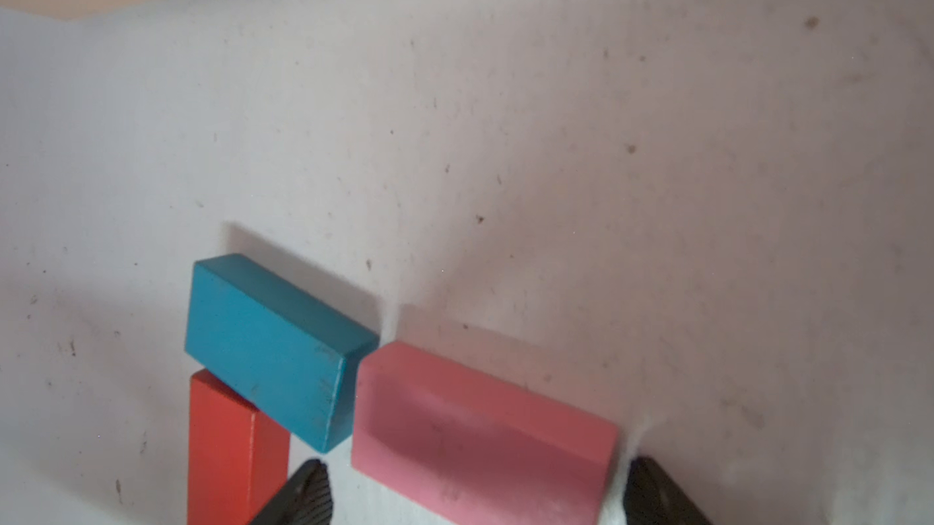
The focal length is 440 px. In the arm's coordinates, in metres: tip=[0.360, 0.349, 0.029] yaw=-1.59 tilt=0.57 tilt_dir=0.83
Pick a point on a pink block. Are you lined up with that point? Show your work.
Pink block: pixel (482, 453)
Spot straight below the gripper: (492, 476)
Gap right in the picture: about -0.003 m
Gap up in the picture: about 0.005 m
Picture right, in the arm's axes = (cos(yaw), sin(yaw)) = (cos(-1.59), sin(-1.59)) = (-0.019, -1.000)
Picture up, in the arm's axes = (-sin(yaw), cos(yaw)) = (1.000, -0.019)
Move = gap right * picture right + gap up * picture up = -0.003 * (-0.019, -1.000) + 0.005 * (1.000, -0.019) = (0.005, 0.003) m
Target = tip + move = (0.360, 0.349) + (0.005, 0.003) = (0.365, 0.352) m
Length of the move = sqrt(0.005^2 + 0.003^2) = 0.006 m
Lined up (within 0.02 m)? 0.006 < 0.02, so yes
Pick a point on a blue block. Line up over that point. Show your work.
Blue block: pixel (266, 343)
Spot straight below the gripper: (492, 476)
Gap right in the picture: about -0.070 m
Gap up in the picture: about 0.018 m
Picture right, in the arm's axes = (cos(yaw), sin(yaw)) = (cos(-1.59), sin(-1.59)) = (-0.019, -1.000)
Picture up, in the arm's axes = (-sin(yaw), cos(yaw)) = (1.000, -0.019)
Move = gap right * picture right + gap up * picture up = -0.070 * (-0.019, -1.000) + 0.018 * (1.000, -0.019) = (0.019, 0.070) m
Target = tip + move = (0.360, 0.349) + (0.019, 0.070) = (0.379, 0.419) m
Length of the move = sqrt(0.019^2 + 0.070^2) = 0.073 m
Lined up already (within 0.02 m)? 0.073 >= 0.02, so no
